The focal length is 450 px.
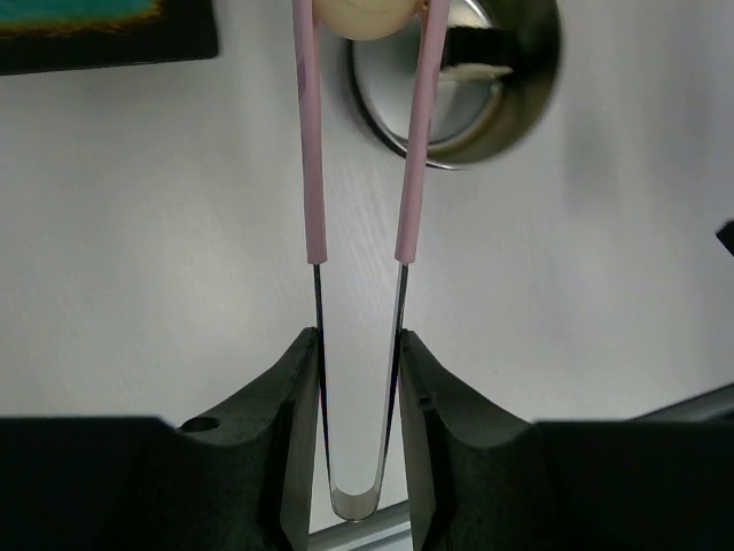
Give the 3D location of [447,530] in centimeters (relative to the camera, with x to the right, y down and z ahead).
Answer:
(1.2, 3.8, 6.7)

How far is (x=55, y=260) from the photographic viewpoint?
28.1 centimetres

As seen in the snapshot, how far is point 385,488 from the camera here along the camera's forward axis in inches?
15.62

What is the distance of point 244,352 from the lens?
0.327 m

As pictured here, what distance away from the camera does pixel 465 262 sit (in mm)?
340

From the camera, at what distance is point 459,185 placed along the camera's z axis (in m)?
0.320

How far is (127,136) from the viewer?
0.879 ft

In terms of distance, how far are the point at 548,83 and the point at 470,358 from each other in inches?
8.33

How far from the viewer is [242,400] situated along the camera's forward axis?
0.085m

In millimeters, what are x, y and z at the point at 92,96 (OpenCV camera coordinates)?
(-161, -106, 258)

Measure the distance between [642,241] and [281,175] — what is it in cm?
29.6

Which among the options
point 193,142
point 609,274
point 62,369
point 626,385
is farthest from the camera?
point 626,385

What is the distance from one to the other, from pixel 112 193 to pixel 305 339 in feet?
0.709

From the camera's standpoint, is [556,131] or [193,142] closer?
[193,142]

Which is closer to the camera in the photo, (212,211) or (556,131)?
(212,211)

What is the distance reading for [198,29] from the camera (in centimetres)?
23.7
